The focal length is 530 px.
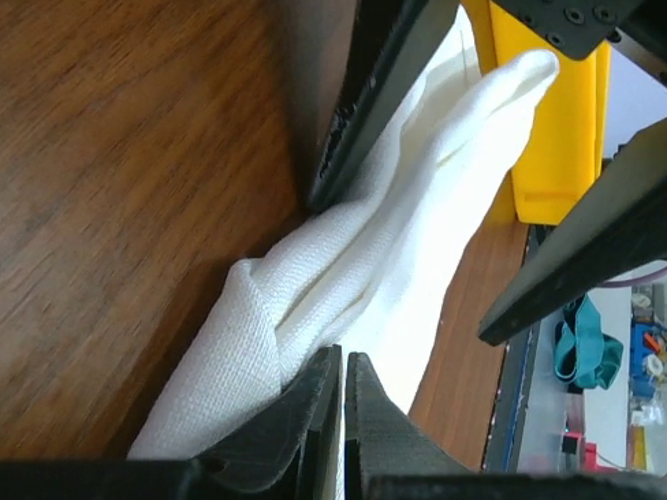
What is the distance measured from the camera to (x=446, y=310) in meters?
0.275

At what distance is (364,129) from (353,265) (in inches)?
1.42

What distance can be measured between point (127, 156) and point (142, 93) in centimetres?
1.3

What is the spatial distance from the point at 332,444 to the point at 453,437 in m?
0.239

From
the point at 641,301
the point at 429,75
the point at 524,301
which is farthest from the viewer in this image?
the point at 641,301

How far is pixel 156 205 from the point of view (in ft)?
0.349

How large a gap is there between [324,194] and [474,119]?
0.279 feet

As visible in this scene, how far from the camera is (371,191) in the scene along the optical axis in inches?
6.32

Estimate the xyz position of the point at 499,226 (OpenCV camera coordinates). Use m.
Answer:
(0.122, -0.018, 0.386)

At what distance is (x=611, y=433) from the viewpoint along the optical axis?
2126 mm

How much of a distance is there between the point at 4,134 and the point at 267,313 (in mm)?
58

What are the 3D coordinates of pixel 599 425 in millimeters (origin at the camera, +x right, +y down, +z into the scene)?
(1130, 746, 2147)

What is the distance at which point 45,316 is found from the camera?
87 mm

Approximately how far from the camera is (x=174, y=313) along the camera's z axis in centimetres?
11.1

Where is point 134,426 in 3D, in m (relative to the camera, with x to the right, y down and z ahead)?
(-0.038, 0.034, 0.102)

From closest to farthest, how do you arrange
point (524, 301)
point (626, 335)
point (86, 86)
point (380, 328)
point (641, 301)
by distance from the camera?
point (86, 86), point (524, 301), point (380, 328), point (626, 335), point (641, 301)

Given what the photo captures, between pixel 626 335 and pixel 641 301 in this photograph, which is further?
pixel 641 301

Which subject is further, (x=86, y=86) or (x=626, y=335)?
(x=626, y=335)

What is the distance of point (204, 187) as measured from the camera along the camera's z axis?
0.386 feet

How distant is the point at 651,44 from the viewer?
0.132 meters

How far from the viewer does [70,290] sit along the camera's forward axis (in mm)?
91

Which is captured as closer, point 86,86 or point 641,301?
point 86,86

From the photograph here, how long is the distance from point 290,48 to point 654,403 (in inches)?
119.29
